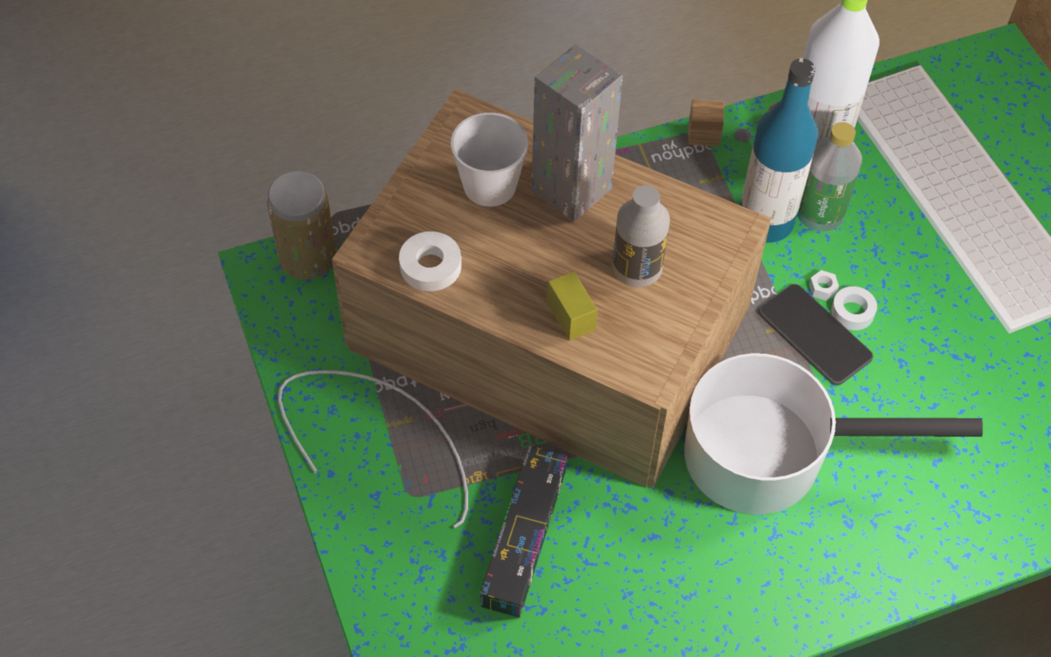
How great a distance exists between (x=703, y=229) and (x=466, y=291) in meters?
0.293

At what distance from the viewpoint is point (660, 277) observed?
180.3 cm

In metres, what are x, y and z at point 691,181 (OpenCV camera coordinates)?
(0.228, -0.202, 2.121)

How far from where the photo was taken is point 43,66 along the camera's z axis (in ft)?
10.276

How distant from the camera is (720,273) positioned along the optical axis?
5.928 ft

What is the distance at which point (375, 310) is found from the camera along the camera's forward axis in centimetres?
184.9

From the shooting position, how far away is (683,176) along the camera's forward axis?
83.67 inches

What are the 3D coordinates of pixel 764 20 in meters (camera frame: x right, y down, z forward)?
(0.499, -0.642, 3.228)

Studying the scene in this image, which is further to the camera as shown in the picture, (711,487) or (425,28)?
(425,28)

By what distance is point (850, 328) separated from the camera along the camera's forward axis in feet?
6.539

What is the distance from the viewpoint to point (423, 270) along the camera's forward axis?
5.839ft

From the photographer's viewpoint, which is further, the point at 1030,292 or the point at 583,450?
the point at 1030,292

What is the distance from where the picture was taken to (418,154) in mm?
1895

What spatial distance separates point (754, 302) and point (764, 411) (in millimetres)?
164

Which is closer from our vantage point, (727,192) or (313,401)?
(313,401)

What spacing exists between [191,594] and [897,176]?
1297 millimetres

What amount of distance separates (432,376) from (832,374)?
0.502 m
